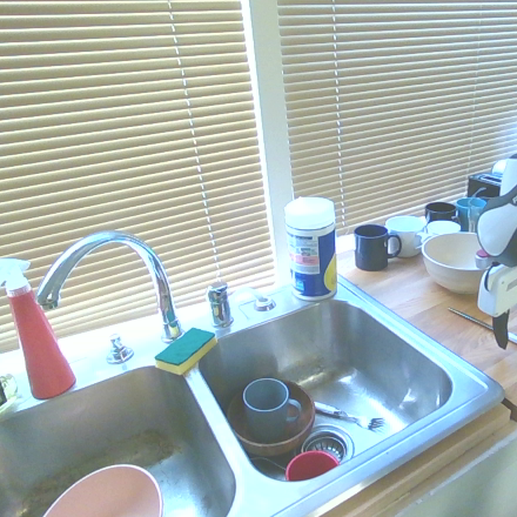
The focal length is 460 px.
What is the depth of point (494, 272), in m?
0.745
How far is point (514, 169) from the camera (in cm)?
70.2
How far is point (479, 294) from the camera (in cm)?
76.2
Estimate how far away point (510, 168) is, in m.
0.709
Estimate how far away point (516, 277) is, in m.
0.768
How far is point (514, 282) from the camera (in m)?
0.768
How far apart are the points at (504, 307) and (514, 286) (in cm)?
3.8
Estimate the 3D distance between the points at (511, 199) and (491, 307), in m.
0.225
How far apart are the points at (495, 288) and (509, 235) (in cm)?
15.8
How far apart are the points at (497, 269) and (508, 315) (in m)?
0.101
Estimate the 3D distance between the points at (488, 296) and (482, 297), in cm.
1.2
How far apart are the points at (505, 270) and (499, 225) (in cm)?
16.1
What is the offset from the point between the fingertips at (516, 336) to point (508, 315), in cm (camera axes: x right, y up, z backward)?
-4.0, 5.0, 6.2
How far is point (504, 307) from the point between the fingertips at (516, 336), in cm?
12.8
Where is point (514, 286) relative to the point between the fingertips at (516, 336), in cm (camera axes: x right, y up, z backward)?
-4.1, 10.3, 8.9
